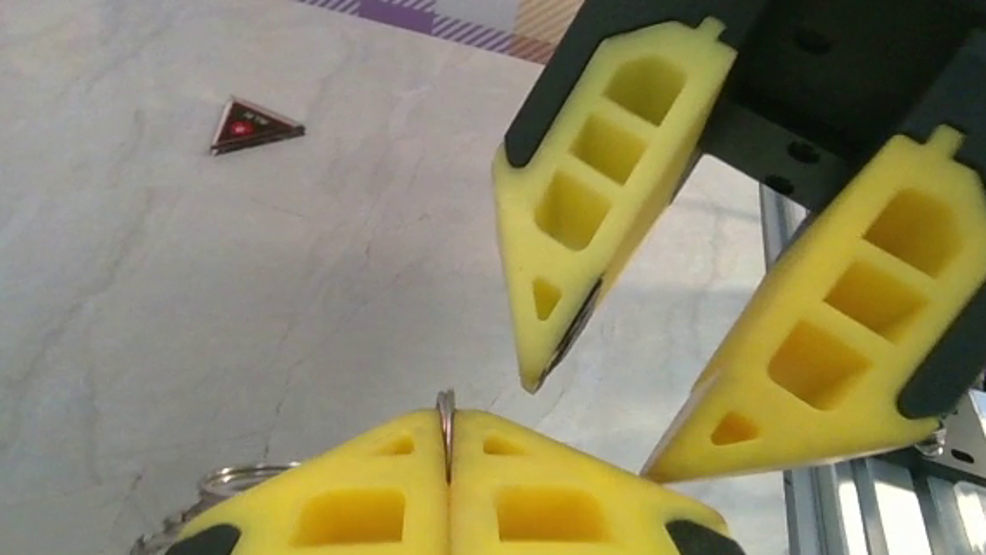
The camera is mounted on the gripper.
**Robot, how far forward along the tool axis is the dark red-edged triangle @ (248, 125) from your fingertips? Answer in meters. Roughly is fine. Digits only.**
0.40

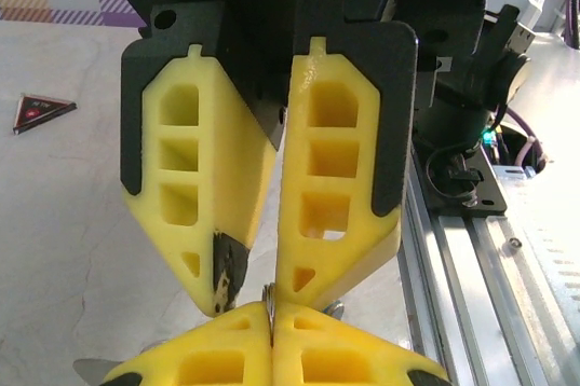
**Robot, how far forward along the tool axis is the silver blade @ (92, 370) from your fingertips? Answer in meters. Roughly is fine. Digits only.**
0.12

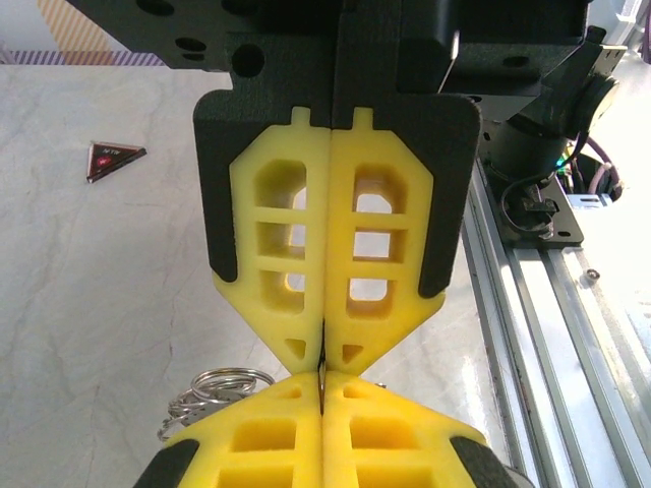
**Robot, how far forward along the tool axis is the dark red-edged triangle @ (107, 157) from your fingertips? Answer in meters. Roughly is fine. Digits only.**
0.37

